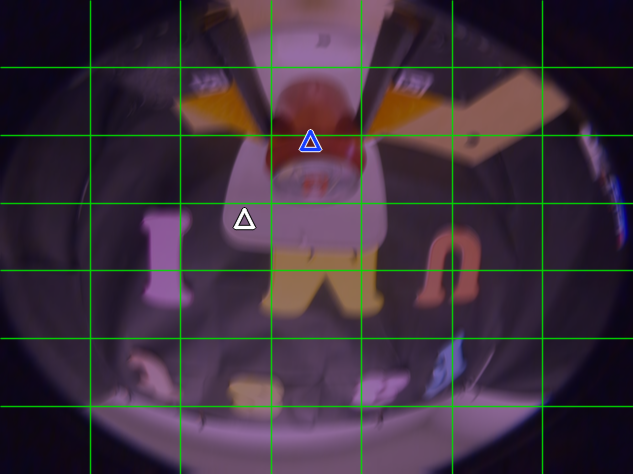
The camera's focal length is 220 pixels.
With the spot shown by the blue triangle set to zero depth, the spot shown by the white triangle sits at 131 mm.
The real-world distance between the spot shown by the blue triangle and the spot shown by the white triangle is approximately 156 mm.
